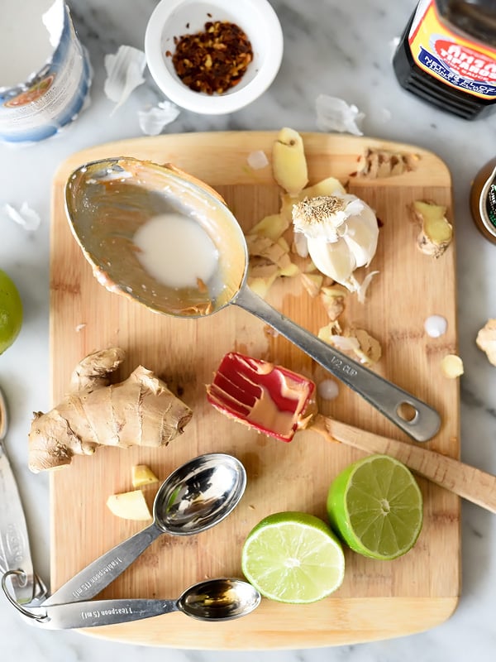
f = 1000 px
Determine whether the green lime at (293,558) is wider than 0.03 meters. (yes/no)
Yes.
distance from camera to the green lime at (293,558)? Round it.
Around 48 centimeters.
